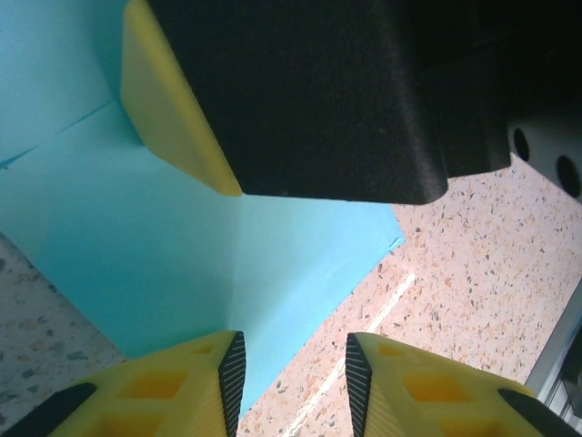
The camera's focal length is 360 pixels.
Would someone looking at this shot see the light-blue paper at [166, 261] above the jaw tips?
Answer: yes
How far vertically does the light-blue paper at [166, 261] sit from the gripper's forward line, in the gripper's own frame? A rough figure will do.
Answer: up 0.02 m
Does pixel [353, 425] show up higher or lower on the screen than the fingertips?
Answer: lower
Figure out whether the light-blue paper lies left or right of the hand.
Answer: left
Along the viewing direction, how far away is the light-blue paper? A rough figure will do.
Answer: roughly 0.10 m
